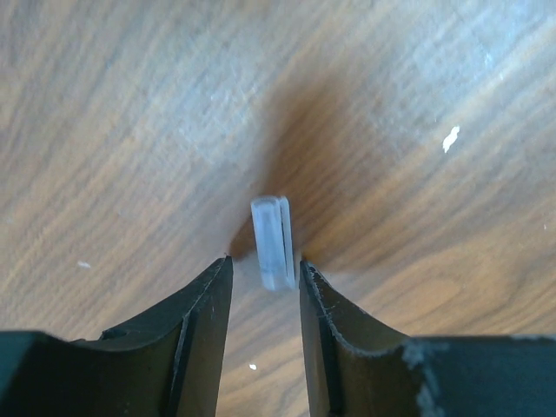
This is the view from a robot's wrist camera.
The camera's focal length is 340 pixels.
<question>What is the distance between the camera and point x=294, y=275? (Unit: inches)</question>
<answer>6.1 inches</answer>
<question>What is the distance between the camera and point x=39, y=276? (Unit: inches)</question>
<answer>6.9 inches</answer>
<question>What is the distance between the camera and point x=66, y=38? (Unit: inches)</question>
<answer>4.7 inches</answer>
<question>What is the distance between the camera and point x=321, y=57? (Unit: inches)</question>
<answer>4.4 inches</answer>
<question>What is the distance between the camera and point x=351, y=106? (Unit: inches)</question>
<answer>4.6 inches</answer>
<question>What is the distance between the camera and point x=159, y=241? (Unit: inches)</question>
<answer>6.1 inches</answer>
